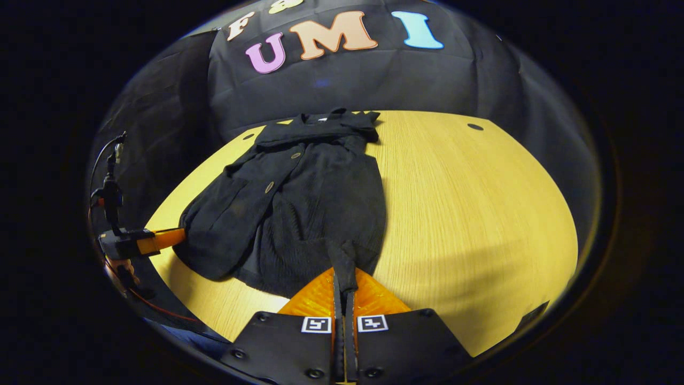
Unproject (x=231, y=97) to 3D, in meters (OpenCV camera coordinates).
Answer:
(-0.638, -0.755, 0.694)

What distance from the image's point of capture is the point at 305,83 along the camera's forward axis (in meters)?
0.608

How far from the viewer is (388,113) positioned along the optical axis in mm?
481

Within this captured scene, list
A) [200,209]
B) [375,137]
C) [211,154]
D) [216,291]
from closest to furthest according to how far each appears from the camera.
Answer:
[216,291] < [200,209] < [375,137] < [211,154]

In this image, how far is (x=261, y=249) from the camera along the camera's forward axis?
0.177m

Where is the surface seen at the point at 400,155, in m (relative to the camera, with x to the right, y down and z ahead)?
(0.109, -0.107, 0.281)

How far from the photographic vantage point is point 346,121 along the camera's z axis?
365 mm

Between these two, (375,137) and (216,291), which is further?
(375,137)

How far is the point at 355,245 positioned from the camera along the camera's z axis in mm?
167

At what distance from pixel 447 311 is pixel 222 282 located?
0.240 metres

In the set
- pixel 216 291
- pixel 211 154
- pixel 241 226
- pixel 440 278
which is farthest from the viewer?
pixel 211 154

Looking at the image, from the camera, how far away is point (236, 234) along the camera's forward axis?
0.201 metres

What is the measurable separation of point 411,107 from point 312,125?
463mm

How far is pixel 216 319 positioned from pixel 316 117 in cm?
63.0

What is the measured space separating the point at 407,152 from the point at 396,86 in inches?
19.83

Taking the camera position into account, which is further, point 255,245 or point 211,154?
point 211,154

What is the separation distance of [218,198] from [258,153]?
17.1 centimetres

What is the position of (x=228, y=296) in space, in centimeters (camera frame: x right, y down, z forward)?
(-12.2, 11.1, 14.4)

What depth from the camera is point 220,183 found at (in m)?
0.293

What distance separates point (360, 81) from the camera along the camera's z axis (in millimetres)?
541

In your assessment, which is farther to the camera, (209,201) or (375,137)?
(375,137)

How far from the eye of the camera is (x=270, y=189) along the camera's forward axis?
0.825 ft

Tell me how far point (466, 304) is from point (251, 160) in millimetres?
461
